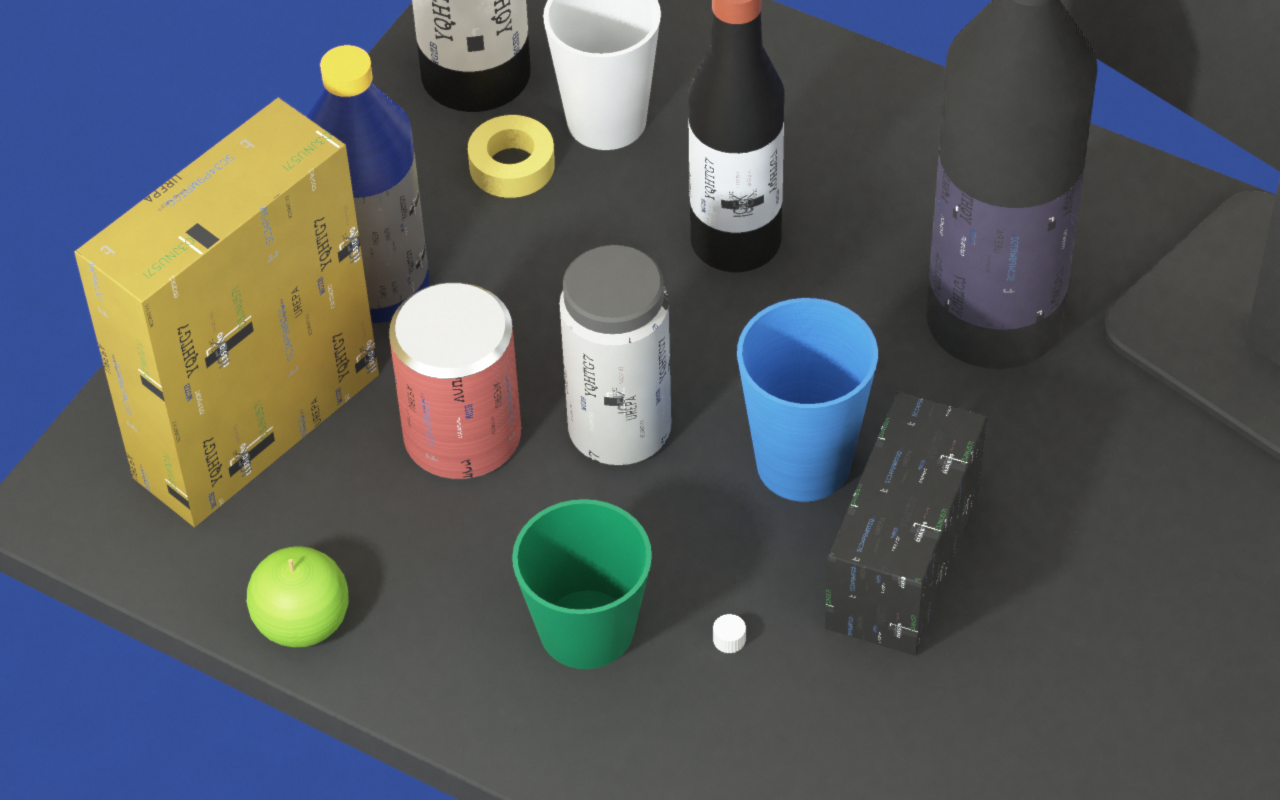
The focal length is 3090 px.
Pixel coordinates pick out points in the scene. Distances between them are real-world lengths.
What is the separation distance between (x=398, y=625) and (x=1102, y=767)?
16.73 inches

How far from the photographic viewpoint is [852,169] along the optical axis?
2.070 m

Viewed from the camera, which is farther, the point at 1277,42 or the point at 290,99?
the point at 290,99

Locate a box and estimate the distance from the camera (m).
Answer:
(232,309), 1.802 m

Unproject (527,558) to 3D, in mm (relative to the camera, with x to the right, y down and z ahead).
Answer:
(-66, 93, 1809)

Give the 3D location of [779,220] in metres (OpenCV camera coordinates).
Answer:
(0.091, -0.117, 2.006)

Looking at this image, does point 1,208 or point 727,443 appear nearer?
point 727,443

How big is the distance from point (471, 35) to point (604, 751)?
521 mm

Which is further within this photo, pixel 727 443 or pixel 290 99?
pixel 290 99

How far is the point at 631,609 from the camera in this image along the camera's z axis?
1.789m

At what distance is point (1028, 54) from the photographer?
1.763 metres

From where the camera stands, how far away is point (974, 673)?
182.5 centimetres

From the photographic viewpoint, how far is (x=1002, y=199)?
72.30 inches

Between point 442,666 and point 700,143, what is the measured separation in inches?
14.49

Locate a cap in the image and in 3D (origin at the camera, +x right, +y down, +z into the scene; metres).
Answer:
(729, 633), at (0.053, 0.138, 1.830)

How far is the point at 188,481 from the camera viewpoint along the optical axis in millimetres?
1867

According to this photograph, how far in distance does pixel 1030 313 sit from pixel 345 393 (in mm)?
433

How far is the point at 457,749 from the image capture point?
180.1 centimetres

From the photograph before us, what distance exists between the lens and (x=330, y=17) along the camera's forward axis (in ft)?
11.191
